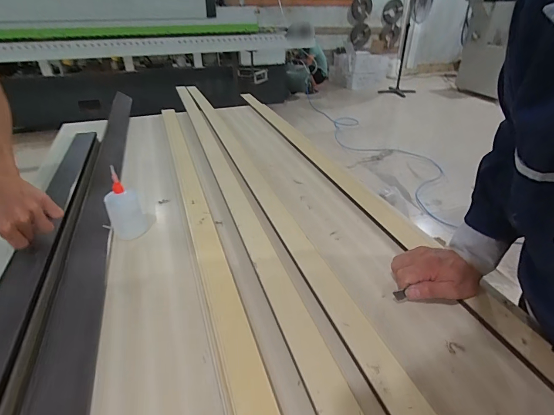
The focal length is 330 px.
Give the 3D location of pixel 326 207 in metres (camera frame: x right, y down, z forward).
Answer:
(0.107, 0.000, 0.700)

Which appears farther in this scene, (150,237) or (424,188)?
(424,188)

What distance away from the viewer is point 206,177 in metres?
0.804

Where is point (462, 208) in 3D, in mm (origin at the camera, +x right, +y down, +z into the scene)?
(1266, 7, 2222)

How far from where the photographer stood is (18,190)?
47.8 cm

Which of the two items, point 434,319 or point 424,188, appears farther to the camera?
point 424,188

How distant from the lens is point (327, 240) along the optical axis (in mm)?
605

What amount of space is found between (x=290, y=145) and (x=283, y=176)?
0.669ft

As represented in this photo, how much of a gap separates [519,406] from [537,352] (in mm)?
80

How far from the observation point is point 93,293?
0.513 metres

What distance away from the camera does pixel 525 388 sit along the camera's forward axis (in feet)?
1.229

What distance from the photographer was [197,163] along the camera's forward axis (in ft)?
2.832

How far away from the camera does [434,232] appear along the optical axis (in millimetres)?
2015

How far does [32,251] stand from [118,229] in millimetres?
132

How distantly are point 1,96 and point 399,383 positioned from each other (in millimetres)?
726

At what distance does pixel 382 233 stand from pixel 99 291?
0.502m

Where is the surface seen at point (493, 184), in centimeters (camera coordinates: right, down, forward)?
(30.7, -3.3, 46.3)

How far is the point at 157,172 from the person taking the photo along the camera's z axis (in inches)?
31.96

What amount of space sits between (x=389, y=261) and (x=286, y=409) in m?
0.300

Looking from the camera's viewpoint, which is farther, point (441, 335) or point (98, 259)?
point (98, 259)

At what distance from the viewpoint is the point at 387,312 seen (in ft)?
1.538

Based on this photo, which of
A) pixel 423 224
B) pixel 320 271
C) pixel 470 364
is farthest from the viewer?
pixel 423 224

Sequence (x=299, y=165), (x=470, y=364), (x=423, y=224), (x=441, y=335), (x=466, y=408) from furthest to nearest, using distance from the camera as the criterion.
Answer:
(x=423, y=224) → (x=299, y=165) → (x=441, y=335) → (x=470, y=364) → (x=466, y=408)
